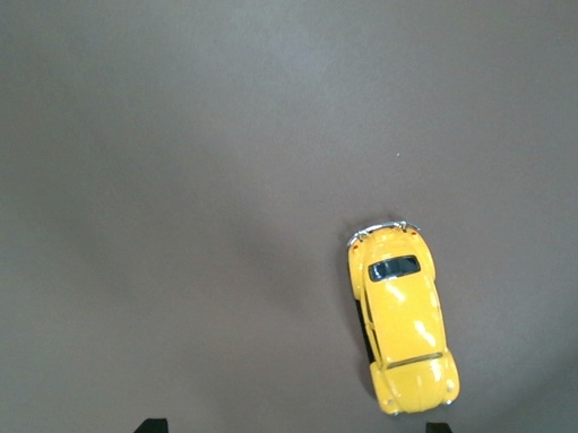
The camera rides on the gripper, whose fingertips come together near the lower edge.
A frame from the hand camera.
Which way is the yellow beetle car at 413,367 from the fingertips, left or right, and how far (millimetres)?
Right by 57 millimetres
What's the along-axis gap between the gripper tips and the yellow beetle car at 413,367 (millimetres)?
72 millimetres
